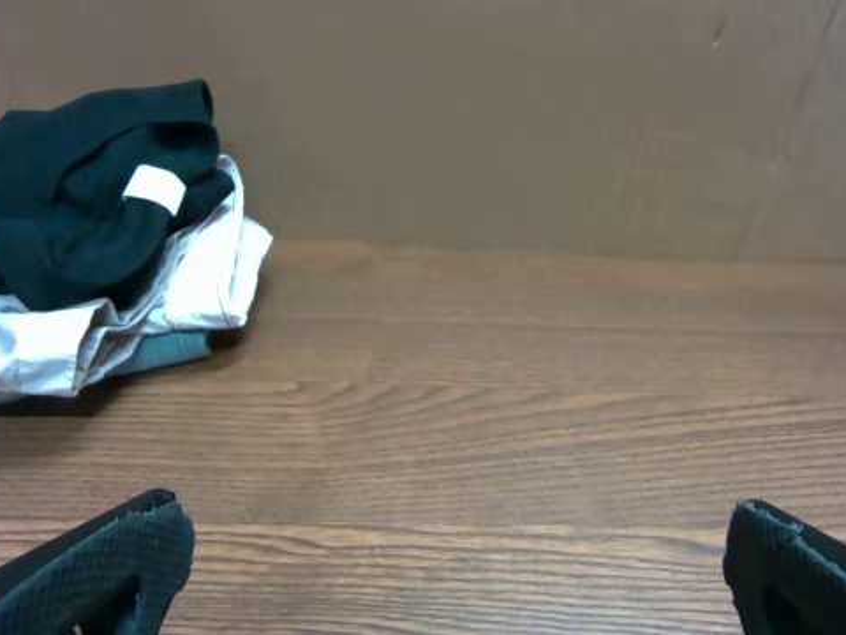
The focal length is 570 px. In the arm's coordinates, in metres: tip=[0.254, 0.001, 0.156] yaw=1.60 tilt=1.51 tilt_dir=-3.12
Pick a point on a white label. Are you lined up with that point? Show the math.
White label: pixel (157, 186)
Spot straight below the gripper: below the image
Offset right in the image ≈ -0.190 m
Offset up in the image ≈ 0.296 m
Image right, in the arm's axes = (cos(yaw), sin(yaw)) = (cos(1.60), sin(1.60)) = (-0.029, 1.000)
Image up, in the arm's axes = (-sin(yaw), cos(yaw)) = (-1.000, -0.029)
Move = offset right · image right + offset up · image up = -0.190 · (-0.029, 1.000) + 0.296 · (-1.000, -0.029) = (-0.290, -0.199) m
New position = tip + move = (0.254, 0.001) + (-0.290, -0.199) = (-0.036, -0.198) m
Length of the move = √((-0.290)² + (-0.199)²) = 0.352 m
Lined up (within 0.02 m)? 0.352 ≥ 0.02, so no
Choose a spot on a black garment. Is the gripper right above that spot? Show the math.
Black garment: pixel (20, 223)
Spot straight below the gripper: below the image
Offset right in the image ≈ -0.242 m
Offset up in the image ≈ 0.236 m
Image right, in the arm's axes = (cos(yaw), sin(yaw)) = (cos(1.60), sin(1.60)) = (-0.029, 1.000)
Image up, in the arm's axes = (-sin(yaw), cos(yaw)) = (-1.000, -0.029)
Move = offset right · image right + offset up · image up = -0.242 · (-0.029, 1.000) + 0.236 · (-1.000, -0.029) = (-0.229, -0.249) m
New position = tip + move = (0.254, 0.001) + (-0.229, -0.249) = (0.025, -0.248) m
Length of the move = √((-0.229)² + (-0.249)²) = 0.338 m
Lined up (within 0.02 m)? 0.338 ≥ 0.02, so no
